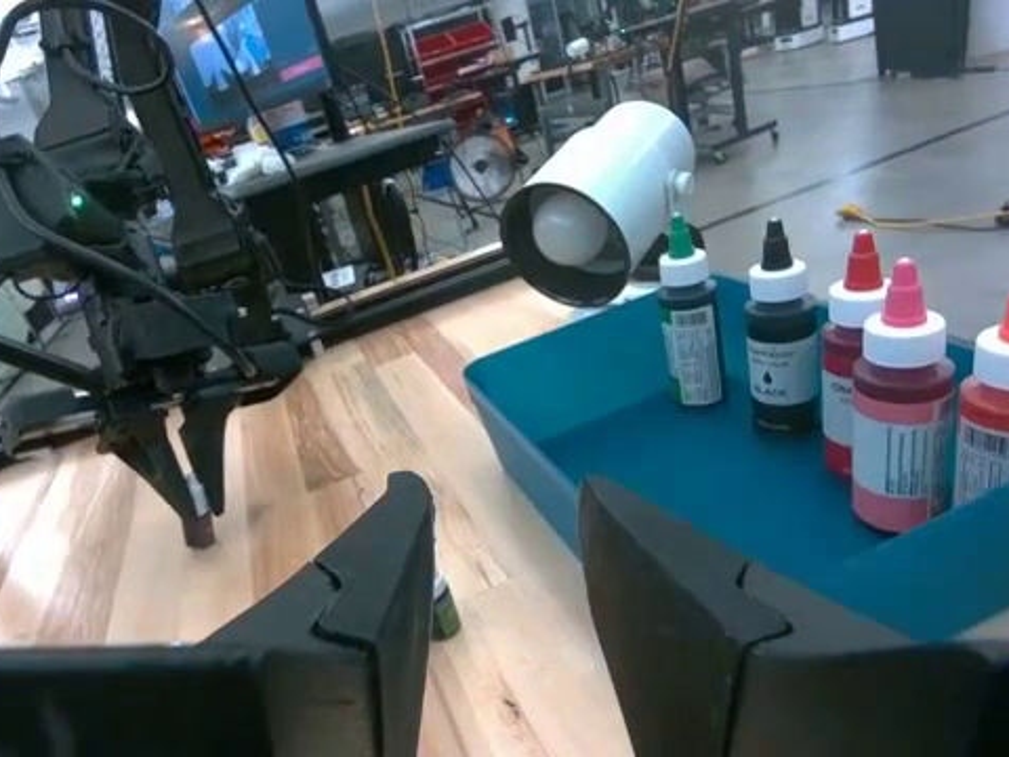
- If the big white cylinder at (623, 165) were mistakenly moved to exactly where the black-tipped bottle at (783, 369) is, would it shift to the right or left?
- right
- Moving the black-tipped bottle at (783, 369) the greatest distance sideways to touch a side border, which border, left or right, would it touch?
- left
